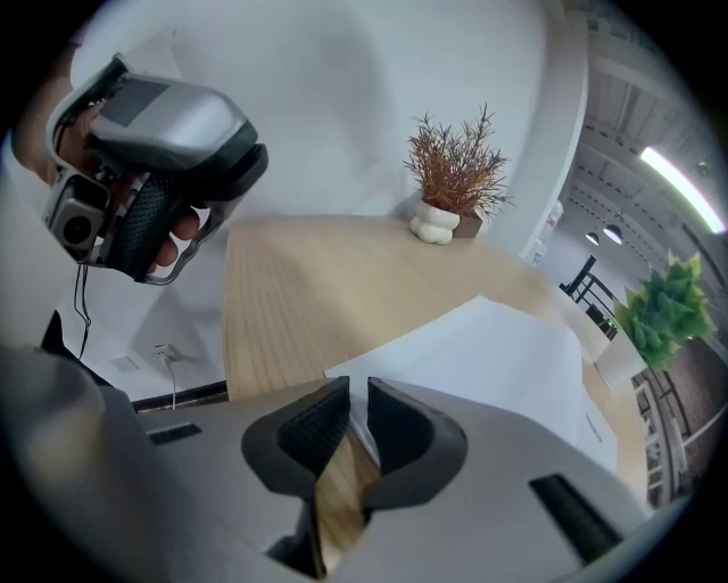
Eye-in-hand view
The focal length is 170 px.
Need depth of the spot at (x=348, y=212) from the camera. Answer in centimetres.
roughly 43.6 centimetres
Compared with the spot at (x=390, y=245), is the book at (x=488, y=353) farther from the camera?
no
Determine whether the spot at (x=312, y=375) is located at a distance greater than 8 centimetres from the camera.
yes
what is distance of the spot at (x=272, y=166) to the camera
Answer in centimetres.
roughly 27.7 centimetres
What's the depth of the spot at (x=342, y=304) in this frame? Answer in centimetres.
roughly 17.5 centimetres
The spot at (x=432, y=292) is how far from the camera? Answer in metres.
roughly 0.227 metres
